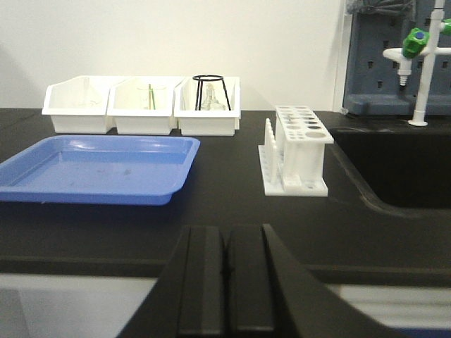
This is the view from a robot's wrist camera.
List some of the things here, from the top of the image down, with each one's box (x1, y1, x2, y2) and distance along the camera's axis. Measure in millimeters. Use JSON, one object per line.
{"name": "gray pegboard drying rack", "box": [343, 0, 451, 115], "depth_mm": 1028}
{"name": "white lab faucet", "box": [383, 0, 451, 126], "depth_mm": 677}
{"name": "white plastic bin", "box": [42, 76, 127, 134], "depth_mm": 978}
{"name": "white plastic bin", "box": [107, 76, 184, 135], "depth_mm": 927}
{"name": "white plastic bin", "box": [174, 77, 240, 136], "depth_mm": 835}
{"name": "white test tube rack", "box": [259, 106, 333, 196], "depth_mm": 558}
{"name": "black sink", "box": [330, 130, 451, 208], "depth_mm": 909}
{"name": "blue plastic tray", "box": [0, 135, 200, 205], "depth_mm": 658}

